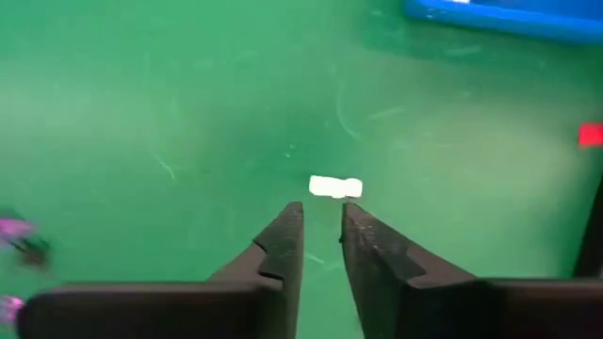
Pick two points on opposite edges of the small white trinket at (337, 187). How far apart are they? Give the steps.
True size ~ 3.7 cm
Endpoints: (309, 185), (362, 189)
Size in pixels = sqrt((362 - 309)**2 + (189 - 185)**2) = 53 px
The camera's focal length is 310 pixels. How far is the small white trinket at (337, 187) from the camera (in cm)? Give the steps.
Distance = focal length * true size / size in pixels = 310 * 3.7 / 53 = 21.6 cm
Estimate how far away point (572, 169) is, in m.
0.212
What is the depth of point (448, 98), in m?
0.204
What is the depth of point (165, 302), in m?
0.034
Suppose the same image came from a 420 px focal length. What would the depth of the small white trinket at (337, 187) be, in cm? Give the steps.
Distance = focal length * true size / size in pixels = 420 * 3.7 / 53 = 29.3 cm
